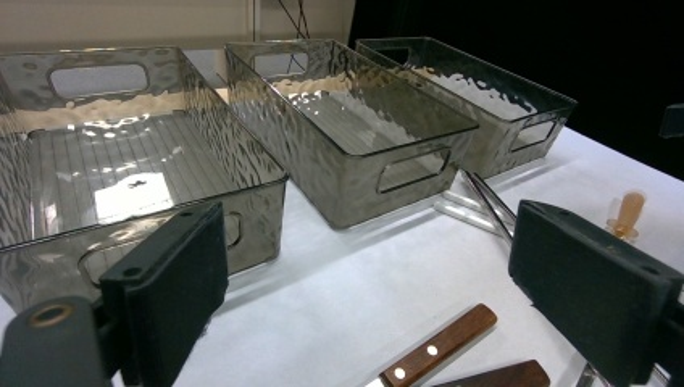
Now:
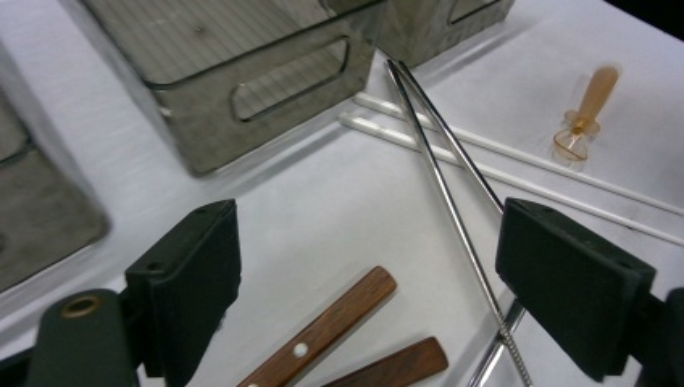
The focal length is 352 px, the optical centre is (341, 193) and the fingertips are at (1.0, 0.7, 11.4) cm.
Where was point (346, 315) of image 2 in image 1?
[462, 332]
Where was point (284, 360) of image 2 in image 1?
[421, 355]
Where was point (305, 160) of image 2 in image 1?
[412, 229]
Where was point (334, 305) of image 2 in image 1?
[453, 324]
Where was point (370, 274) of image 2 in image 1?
[475, 308]
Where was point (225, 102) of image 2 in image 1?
[376, 175]
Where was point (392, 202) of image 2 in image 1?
[482, 265]
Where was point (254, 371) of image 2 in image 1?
[398, 361]
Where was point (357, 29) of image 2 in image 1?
[456, 144]
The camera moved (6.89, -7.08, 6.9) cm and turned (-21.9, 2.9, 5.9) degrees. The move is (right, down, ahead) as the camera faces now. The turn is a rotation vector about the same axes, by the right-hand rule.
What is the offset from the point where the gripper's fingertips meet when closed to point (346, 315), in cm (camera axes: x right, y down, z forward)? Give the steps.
Match in image 1: (462, 332)
Lens distortion: small
Corrected for the turn = (462, 332) rotated by (21.9, -2.9, -5.9) degrees = (441, 179)
Disparity in y = 179 - 315 = -136 px
Pixels from centre = 179 - 193 = -14 px
Depth = (focal length * move down - pixels from centre * move ahead) / disparity = (352 * (-7.08) - (-14) * 6.9) / (-136) = (-2492.16 - (-96.6)) / (-136) = -2395.56 / (-136) = 17.6 cm
Right of the camera = (x - centre x) * depth / focal length = (346 - 341) * 17.6 / 352 = 0.2 cm
Down from the camera = (y - centre y) * depth / focal length = (315 - 193) * 17.6 / 352 = 6.1 cm
From the fingertips = (right, down, depth) - fingertips = (0.2, 6.1, 17.6) - (1.0, 0.7, 11.4) = (-0.8, 5.4, 6.2) cm
Between the fingers? no
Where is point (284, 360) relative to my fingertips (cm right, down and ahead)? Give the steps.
Match in image 1: (421, 355)
Lens distortion: small
Corrected for the turn = (421, 355) rotated by (21.9, -2.9, -5.9) degrees = (404, 203)
Disparity in y = 203 - 360 = -157 px
Pixels from centre = 203 - 193 = 10 px
Depth = (focal length * move down - pixels from centre * move ahead) / disparity = (352 * (-7.08) - 10 * 6.9) / (-157) = (-2492.16 - 69) / (-157) = -2561.16 / (-157) = 16.3 cm
Right of the camera = (x - centre x) * depth / focal length = (284 - 341) * 16.3 / 352 = -2.6 cm
Down from the camera = (y - centre y) * depth / focal length = (360 - 193) * 16.3 / 352 = 7.7 cm
From the fingertips = (right, down, depth) - fingertips = (-2.6, 7.7, 16.3) - (1.0, 0.7, 11.4) = (-3.6, 7.0, 4.9) cm
Between the fingers? no
